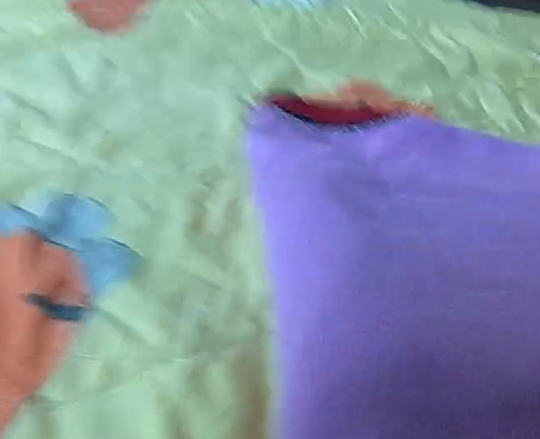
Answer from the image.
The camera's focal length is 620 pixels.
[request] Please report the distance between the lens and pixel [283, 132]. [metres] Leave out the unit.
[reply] 0.327
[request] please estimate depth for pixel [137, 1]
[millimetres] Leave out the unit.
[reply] 603
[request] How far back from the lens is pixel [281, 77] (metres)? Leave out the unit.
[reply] 0.439
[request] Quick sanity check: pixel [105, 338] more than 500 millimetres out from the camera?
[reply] no
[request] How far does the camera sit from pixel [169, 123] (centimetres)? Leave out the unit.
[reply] 37.3
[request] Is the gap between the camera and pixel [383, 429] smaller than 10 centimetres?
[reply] no
